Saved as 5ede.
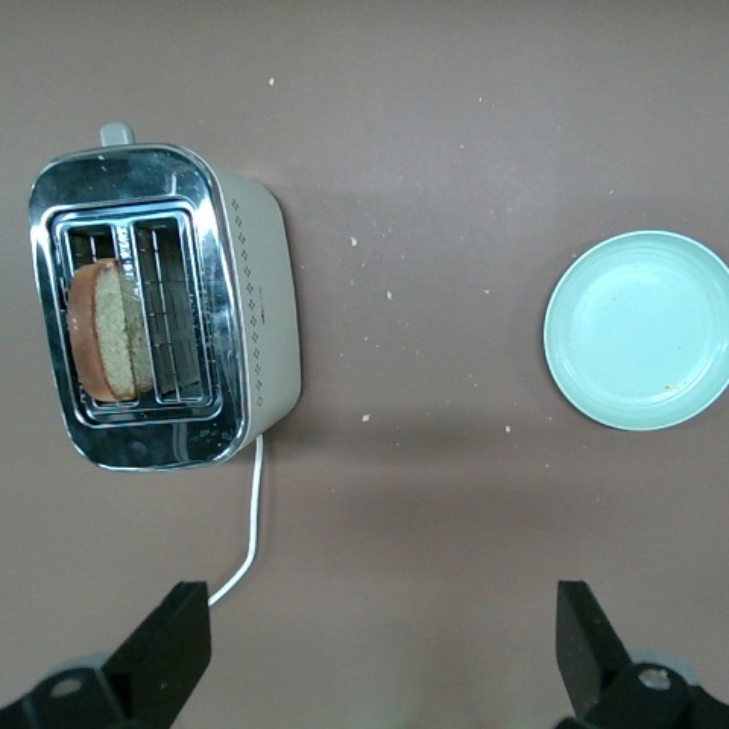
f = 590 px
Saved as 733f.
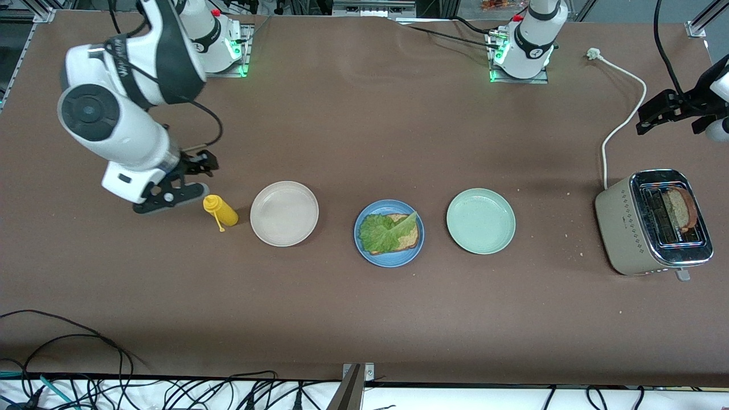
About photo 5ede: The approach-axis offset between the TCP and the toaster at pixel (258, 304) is 0.333 meters.
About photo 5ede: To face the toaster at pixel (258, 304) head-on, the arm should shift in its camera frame up.
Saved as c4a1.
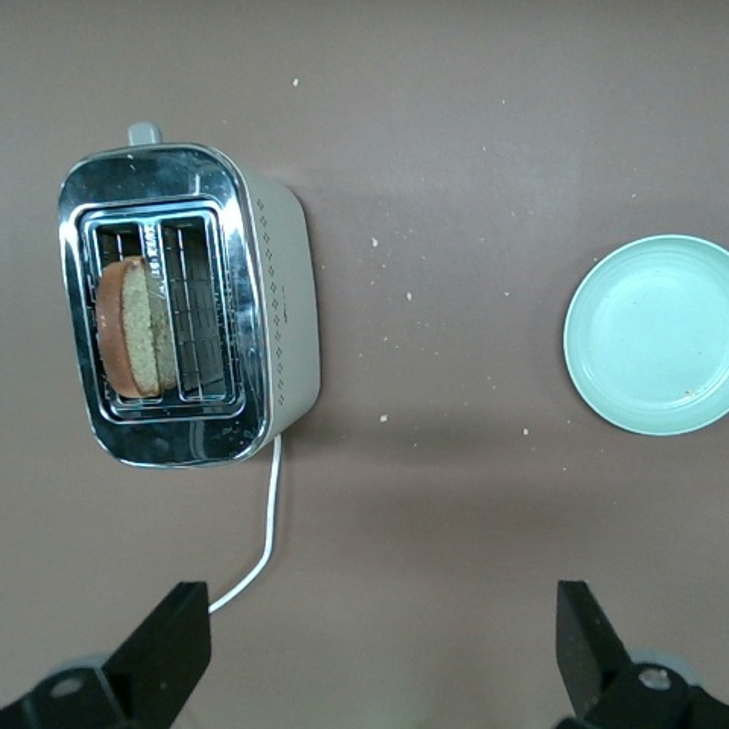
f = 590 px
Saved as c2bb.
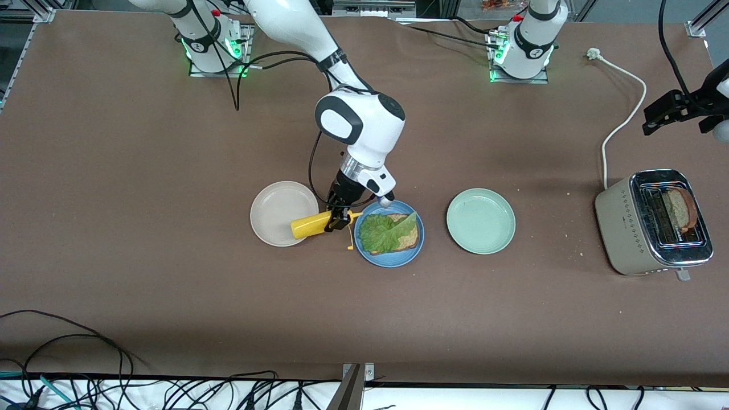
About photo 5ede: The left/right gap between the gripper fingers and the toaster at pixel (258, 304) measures 0.126 meters left.
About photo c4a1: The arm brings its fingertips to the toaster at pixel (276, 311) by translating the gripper 0.108 meters left, 0.082 meters up and 0.321 meters forward.
